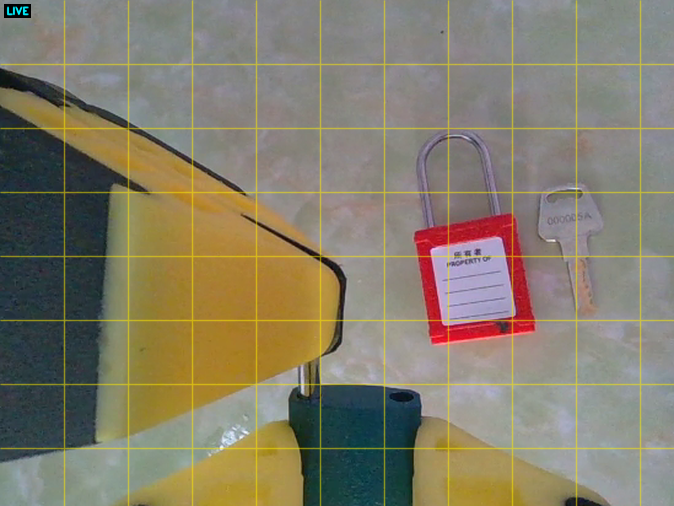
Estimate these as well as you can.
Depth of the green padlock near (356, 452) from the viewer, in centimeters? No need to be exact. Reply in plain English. That's 8 cm.
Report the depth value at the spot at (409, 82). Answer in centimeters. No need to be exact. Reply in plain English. Close to 22 cm.
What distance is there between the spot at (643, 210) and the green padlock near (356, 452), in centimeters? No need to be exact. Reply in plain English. My estimate is 16 cm.
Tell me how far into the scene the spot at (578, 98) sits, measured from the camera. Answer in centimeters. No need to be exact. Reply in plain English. I'd say 19 cm.
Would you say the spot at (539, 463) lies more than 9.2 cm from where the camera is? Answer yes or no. yes
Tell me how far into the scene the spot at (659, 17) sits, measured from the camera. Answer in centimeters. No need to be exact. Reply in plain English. Maybe 19 cm.
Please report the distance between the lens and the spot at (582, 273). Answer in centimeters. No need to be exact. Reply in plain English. Estimated at 18 cm.
